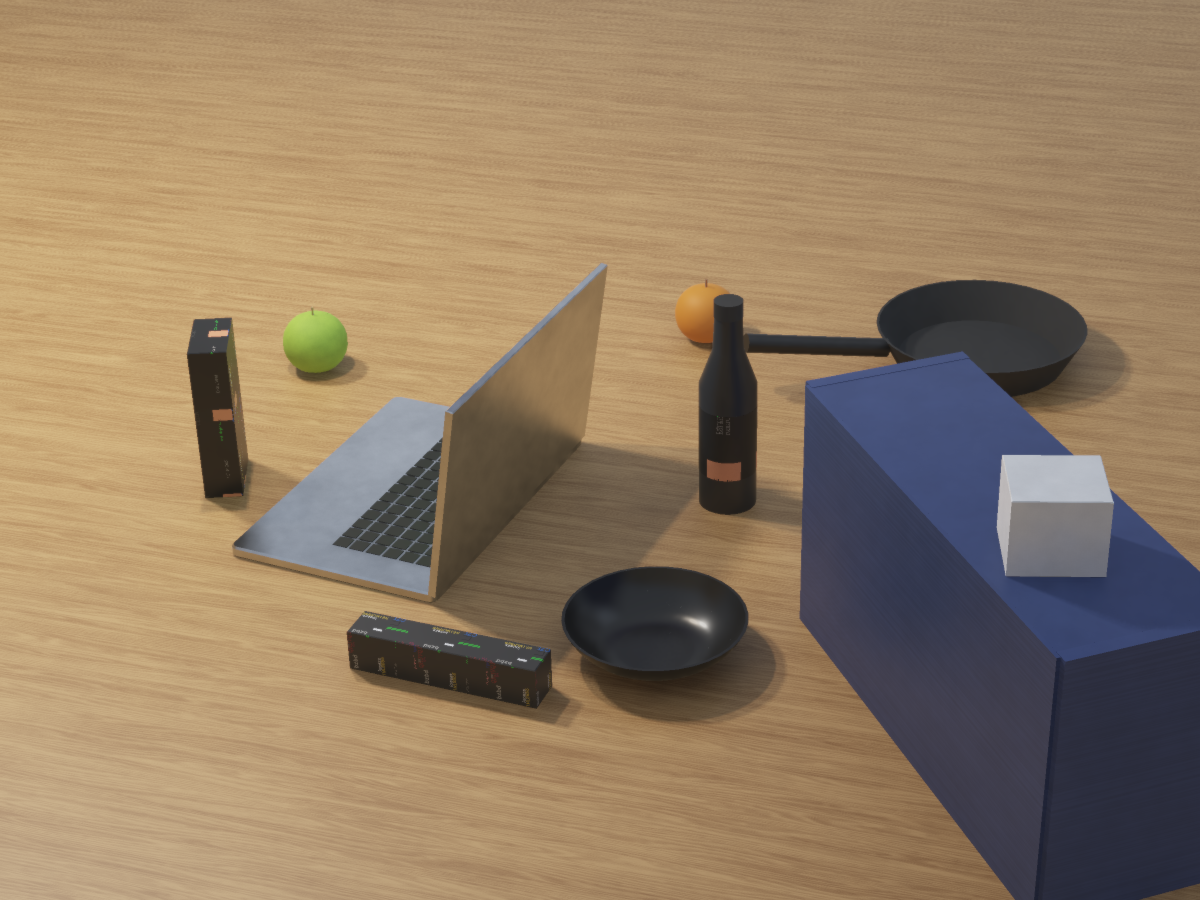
I'd like the distance from the camera to the bowl at x=655, y=622. In meters, please.
2.1m.
Give the 3D distance separating the surface at x=929, y=179 and the pan at x=966, y=320. In meters, please.
0.4m.
how far away is the box at x=218, y=407 from the surface at x=767, y=352
In meters, please.
0.6m.
What's the depth of the surface at x=767, y=352 in this frame, in meters?
2.5m.
Compute the depth of the pan at x=966, y=320 in camera coordinates. In meters, please.
2.7m.
How much extra depth does the box at x=218, y=407 have over the surface at x=260, y=839, in meters?
0.4m.
